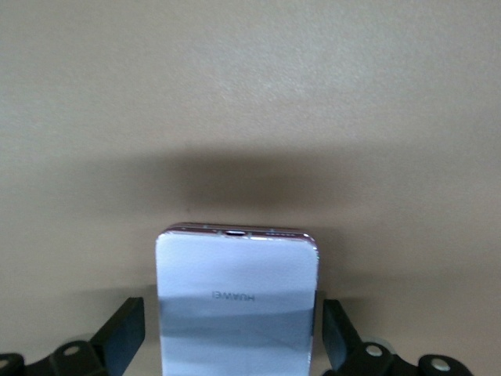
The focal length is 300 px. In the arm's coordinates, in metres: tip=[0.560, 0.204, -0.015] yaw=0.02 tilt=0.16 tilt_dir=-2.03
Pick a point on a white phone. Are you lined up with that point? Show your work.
White phone: pixel (237, 285)
Going straight down, the gripper lands at: (233, 306)
Offset right in the picture ≈ 0.005 m
Offset up in the picture ≈ 0.025 m
Picture right, in the arm's axes = (cos(yaw), sin(yaw)) = (cos(0.02), sin(0.02)) = (1.000, 0.020)
Picture up, in the arm's axes = (-sin(yaw), cos(yaw)) = (-0.020, 1.000)
Move = offset right × picture right + offset up × picture up = 0.005 × (1.000, 0.020) + 0.025 × (-0.020, 1.000) = (0.005, 0.025) m
Goal = tip + move = (0.560, 0.204) + (0.005, 0.025) = (0.565, 0.229) m
Distance to move = √(0.005² + 0.025²) = 0.025 m
Lined up (within 0.02 m)? 0.025 ≥ 0.02, so no
